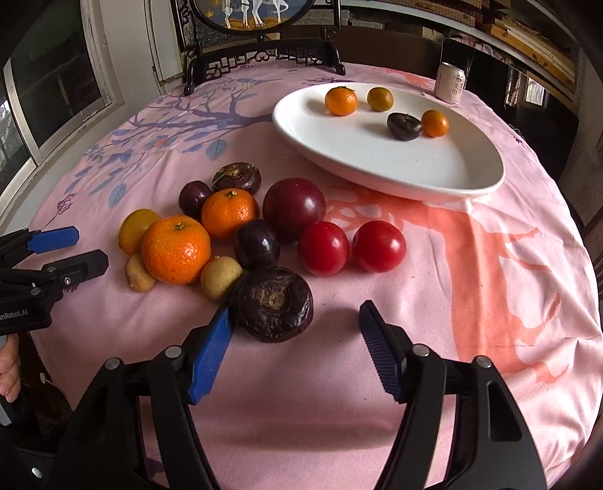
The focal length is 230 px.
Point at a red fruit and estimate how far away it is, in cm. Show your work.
Position in the image: (323, 245)
Edge pixels: (312, 224), (336, 273)
Span in the image = √((336 - 312)² + (273 - 224)²) = 55 px
Actual span ≈ 2.9 cm
Depth = focal length × actual span / span in the image = 230 × 2.9 / 55 = 12.1 cm
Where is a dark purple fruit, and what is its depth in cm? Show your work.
Position in the image: (271, 302)
Edge pixels: (241, 280), (306, 327)
Span in the image = √((306 - 241)² + (327 - 280)²) = 80 px
Actual span ≈ 3.9 cm
Depth = focal length × actual span / span in the image = 230 × 3.9 / 80 = 11.2 cm
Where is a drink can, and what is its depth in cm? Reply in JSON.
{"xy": [451, 78], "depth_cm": 30.3}
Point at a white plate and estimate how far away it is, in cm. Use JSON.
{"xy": [457, 166], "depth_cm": 19.1}
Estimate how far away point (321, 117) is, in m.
0.246
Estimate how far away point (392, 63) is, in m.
0.806
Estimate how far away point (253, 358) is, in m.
0.108
